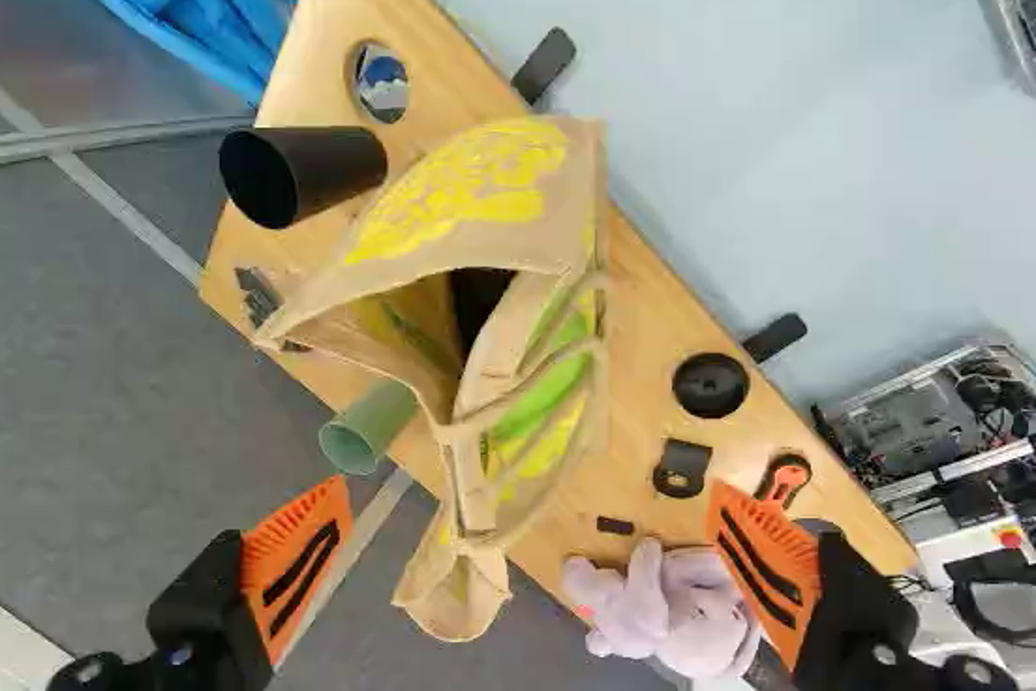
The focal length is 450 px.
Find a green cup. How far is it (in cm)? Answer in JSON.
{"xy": [363, 430], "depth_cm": 58.9}
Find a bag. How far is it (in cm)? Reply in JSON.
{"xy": [507, 196], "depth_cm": 29.1}
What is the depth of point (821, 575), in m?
0.123
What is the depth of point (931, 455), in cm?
93.2
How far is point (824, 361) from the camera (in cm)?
121.1
